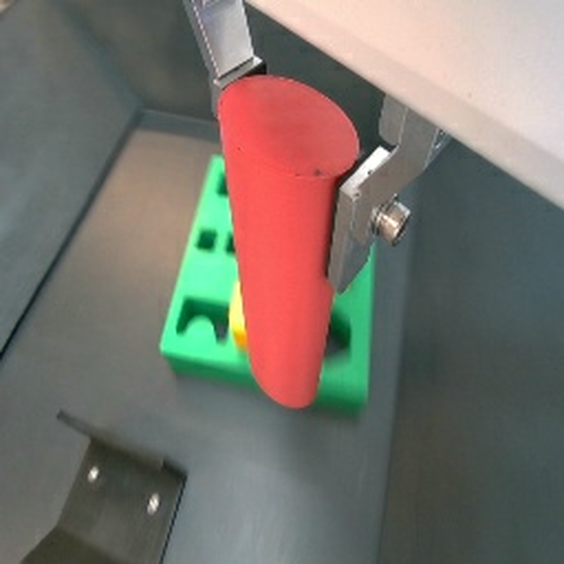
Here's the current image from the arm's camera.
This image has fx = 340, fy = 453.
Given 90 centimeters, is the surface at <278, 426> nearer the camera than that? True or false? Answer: True
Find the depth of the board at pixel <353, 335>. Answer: Approximately 37.5 centimeters.
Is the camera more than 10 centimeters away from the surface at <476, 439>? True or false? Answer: True
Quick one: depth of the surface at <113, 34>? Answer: Close to 56.4 centimeters.
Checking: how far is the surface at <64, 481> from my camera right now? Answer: Estimated at 38.3 centimeters.
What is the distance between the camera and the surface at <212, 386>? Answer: Looks like 41.6 centimeters.
